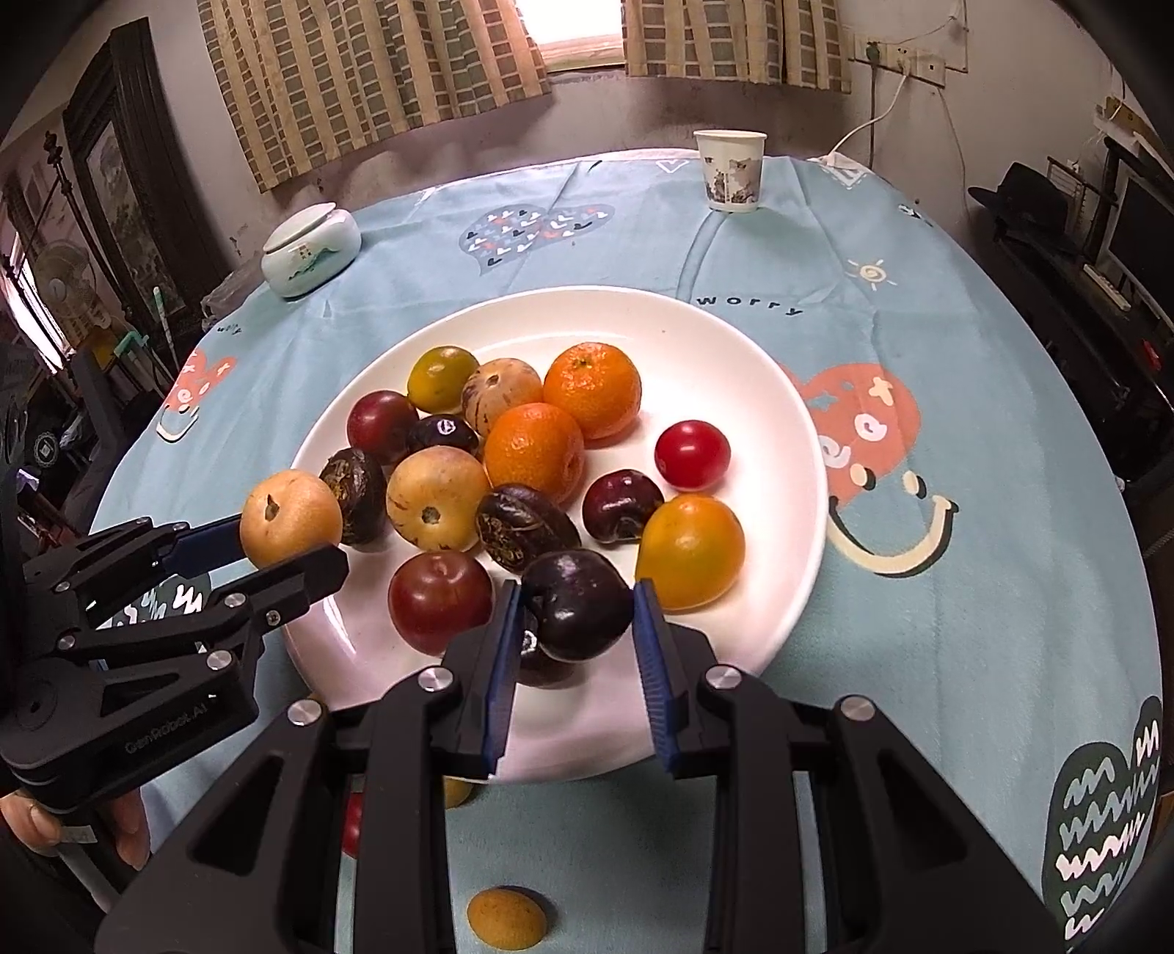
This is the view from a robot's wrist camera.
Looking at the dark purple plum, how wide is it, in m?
The physical width of the dark purple plum comes out to 0.027 m.
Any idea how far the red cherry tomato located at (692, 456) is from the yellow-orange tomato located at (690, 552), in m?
A string stretched from the red cherry tomato located at (692, 456) to the yellow-orange tomato located at (690, 552) would measure 0.047 m.
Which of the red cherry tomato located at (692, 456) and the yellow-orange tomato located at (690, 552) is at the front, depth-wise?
Checking the red cherry tomato located at (692, 456) against the yellow-orange tomato located at (690, 552), the one with less depth is the yellow-orange tomato.
